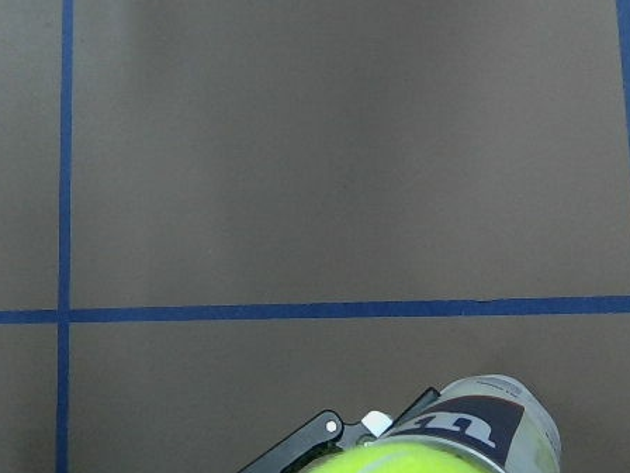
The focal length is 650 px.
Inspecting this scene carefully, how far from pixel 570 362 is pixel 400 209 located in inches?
5.45

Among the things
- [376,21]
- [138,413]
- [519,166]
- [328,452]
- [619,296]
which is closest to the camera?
[328,452]

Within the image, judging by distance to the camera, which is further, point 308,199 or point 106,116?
point 106,116

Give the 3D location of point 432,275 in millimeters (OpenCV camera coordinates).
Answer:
(74, 24, 406)

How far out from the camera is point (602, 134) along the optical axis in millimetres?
379

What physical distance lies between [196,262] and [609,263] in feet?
0.886

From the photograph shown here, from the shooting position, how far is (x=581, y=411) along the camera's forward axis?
14.62 inches

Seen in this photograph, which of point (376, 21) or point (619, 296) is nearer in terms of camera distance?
point (619, 296)

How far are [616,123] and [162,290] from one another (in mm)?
319

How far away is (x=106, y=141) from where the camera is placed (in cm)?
49.1

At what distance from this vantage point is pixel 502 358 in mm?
388

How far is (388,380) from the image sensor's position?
40.9cm

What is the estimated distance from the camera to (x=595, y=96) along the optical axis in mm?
382

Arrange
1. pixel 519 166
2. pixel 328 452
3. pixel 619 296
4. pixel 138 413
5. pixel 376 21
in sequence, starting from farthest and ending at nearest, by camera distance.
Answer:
pixel 138 413
pixel 376 21
pixel 519 166
pixel 619 296
pixel 328 452

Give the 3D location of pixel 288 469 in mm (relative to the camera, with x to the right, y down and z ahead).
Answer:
(-11, 98, 273)

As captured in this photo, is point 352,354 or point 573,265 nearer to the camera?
point 573,265

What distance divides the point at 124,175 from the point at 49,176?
0.215 feet

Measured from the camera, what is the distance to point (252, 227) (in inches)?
17.64

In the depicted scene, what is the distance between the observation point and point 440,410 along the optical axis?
0.768 feet

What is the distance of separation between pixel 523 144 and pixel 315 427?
220 mm

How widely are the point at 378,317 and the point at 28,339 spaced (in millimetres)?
271

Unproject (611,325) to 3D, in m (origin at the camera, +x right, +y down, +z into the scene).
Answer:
(0.172, 0.052, 0.370)

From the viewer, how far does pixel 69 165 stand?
0.500 metres
